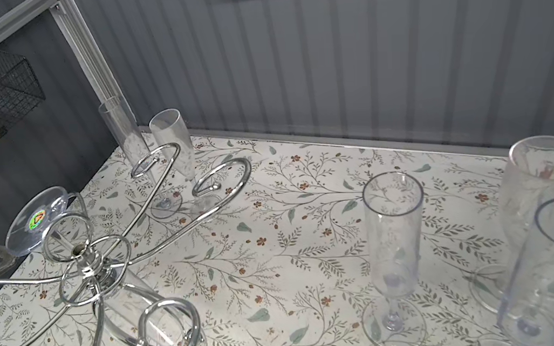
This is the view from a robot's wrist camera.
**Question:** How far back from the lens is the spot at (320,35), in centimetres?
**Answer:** 65.8

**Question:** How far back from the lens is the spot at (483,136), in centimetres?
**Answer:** 70.0

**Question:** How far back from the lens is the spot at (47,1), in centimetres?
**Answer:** 73.1

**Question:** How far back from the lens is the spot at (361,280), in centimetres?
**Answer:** 55.4

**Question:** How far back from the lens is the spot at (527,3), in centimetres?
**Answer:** 54.8

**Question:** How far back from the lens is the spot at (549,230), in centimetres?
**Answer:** 30.6

